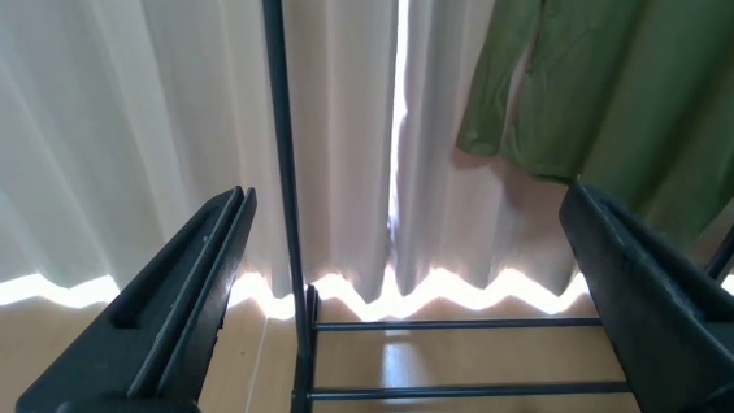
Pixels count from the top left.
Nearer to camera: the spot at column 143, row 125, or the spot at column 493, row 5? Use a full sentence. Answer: For the spot at column 143, row 125 versus the spot at column 493, row 5, closer to the camera is the spot at column 493, row 5.
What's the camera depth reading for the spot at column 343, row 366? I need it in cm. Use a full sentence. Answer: The spot at column 343, row 366 sits 87.6 centimeters from the camera.
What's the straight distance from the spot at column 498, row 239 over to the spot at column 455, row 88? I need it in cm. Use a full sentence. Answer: The spot at column 498, row 239 and the spot at column 455, row 88 sit about 35.5 centimeters from each other.
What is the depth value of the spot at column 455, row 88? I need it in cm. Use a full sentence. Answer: The spot at column 455, row 88 appears at a camera distance of 74.7 centimeters.
